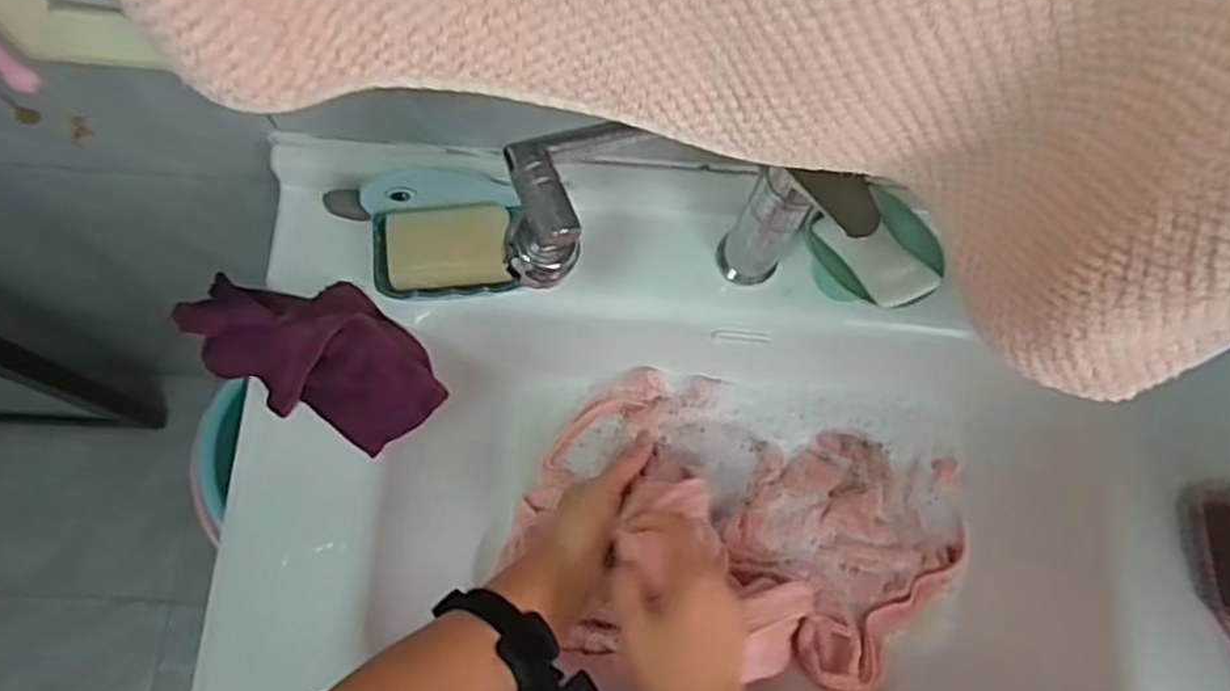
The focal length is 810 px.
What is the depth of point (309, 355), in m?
0.612
